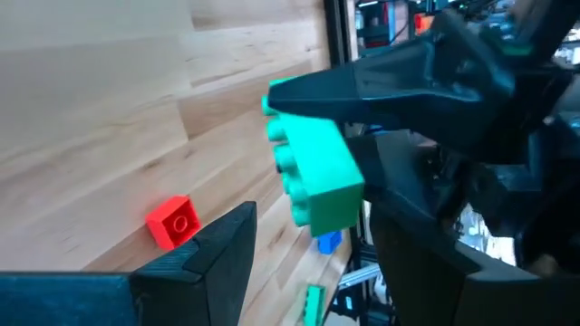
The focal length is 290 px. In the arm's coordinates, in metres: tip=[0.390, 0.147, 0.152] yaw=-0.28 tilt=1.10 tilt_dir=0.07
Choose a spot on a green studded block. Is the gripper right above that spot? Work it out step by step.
Green studded block: at (323, 181)
Spot straight below the gripper: (319, 216)
Gap right in the picture: about -0.003 m
Gap up in the picture: about 0.014 m
Picture right, in the arm's axes = (cos(yaw), sin(yaw)) = (cos(-0.28), sin(-0.28)) = (0.961, -0.276)
Picture up, in the arm's axes = (-sin(yaw), cos(yaw)) = (0.276, 0.961)
Move = gap right * picture right + gap up * picture up = -0.003 * (0.961, -0.276) + 0.014 * (0.276, 0.961) = (0.001, 0.014) m
New position = tip + move = (0.390, 0.147) + (0.001, 0.014) = (0.391, 0.161) m
Distance to move = sqrt(0.001^2 + 0.014^2) = 0.014 m
Lined up (within 0.02 m)? 0.014 < 0.02, so yes
